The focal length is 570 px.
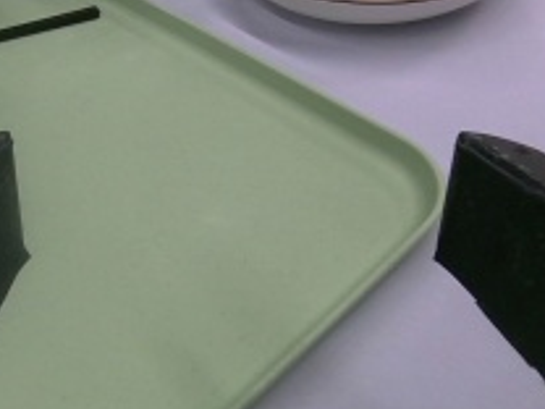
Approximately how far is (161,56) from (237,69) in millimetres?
46

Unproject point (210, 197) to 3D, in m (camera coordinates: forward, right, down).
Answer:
(0.241, -0.027, -0.003)

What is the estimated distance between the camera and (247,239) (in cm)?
22.7

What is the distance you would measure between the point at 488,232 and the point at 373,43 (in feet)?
0.797

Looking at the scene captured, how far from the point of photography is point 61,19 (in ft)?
1.101

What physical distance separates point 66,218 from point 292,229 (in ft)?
0.312

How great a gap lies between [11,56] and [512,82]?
0.270m

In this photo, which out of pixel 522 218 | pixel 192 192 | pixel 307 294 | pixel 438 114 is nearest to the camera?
pixel 522 218

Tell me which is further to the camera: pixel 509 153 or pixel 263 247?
pixel 263 247

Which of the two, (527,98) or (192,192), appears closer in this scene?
(192,192)

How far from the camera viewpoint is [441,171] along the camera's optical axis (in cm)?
23.9

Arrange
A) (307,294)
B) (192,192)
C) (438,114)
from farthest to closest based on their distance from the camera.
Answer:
(438,114) → (192,192) → (307,294)

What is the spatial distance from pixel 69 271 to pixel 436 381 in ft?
0.450

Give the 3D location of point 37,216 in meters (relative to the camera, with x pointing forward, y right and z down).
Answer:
(0.236, -0.101, 0.005)

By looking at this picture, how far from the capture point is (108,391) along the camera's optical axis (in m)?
0.186

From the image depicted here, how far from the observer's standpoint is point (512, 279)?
92mm

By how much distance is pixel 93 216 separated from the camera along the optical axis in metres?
0.235

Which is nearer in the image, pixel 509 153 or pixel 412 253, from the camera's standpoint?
pixel 509 153

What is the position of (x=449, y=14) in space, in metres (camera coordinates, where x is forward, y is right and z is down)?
(0.336, 0.100, -0.109)

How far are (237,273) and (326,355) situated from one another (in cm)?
4.4

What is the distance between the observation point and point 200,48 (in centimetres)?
31.0

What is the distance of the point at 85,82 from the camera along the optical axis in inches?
11.65

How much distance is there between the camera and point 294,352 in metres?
0.189
